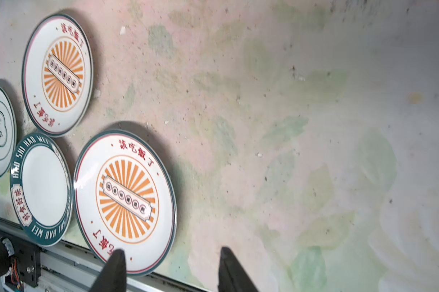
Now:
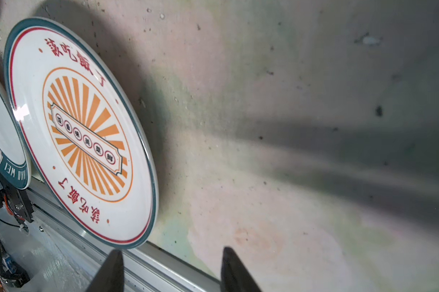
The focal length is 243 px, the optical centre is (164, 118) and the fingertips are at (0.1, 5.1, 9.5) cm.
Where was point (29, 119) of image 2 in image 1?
[83, 186]
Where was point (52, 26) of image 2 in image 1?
[127, 134]
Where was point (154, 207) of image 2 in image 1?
[171, 239]
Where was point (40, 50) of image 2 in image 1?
[111, 145]
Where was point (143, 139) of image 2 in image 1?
[173, 192]
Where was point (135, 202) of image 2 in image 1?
[155, 239]
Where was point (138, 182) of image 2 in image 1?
[162, 224]
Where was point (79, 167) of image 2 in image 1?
[114, 220]
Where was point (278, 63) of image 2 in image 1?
[232, 160]
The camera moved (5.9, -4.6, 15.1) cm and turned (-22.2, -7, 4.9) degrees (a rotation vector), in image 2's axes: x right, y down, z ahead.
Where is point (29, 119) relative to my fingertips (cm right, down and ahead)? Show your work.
Match in image 1: (83, 186)
Lens distortion: small
With the camera's turn undone = (83, 186) rotated by (22.2, 7, -4.9) degrees = (119, 94)
Disparity in x = 119 - 29 = 90 px
Pixels from centre = 119 - 164 = -45 px
Depth = (focal length * move right - pixels from centre * move ahead) / disparity = (243 * 5.9 - (-45) * 15.1) / 90 = (1433.7 - (-679.5)) / 90 = 2113.2 / 90 = 23.5 cm
Right of the camera = (x - centre x) * depth / focal length = (29 - 164) * 23.5 / 243 = -13.1 cm
Down from the camera = (y - centre y) * depth / focal length = (119 - 118) * 23.5 / 243 = 0.1 cm
Offset = (right, down, depth) - fingertips = (-13.1, 0.1, 23.5) - (0.1, 5.1, 9.5) = (-13.2, -5.0, 14.0) cm
Between the fingers? no
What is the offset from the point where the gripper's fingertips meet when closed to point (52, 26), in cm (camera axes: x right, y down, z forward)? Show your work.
Match in image 1: (127, 134)
Lens distortion: small
With the camera's turn undone = (127, 134) rotated by (22.2, 7, -4.9) degrees = (154, 39)
Disparity in x = 154 - 52 = 102 px
Pixels from centre = 154 - 164 = -10 px
Depth = (focal length * move right - pixels from centre * move ahead) / disparity = (243 * 5.9 - (-10) * 15.1) / 102 = (1433.7 - (-151)) / 102 = 1584.7 / 102 = 15.5 cm
Right of the camera ~ -7.2 cm
Down from the camera ~ -5.5 cm
Offset = (right, down, depth) - fingertips = (-7.2, -5.5, 15.5) - (0.1, 5.1, 9.5) = (-7.3, -10.6, 6.0) cm
Between the fingers? no
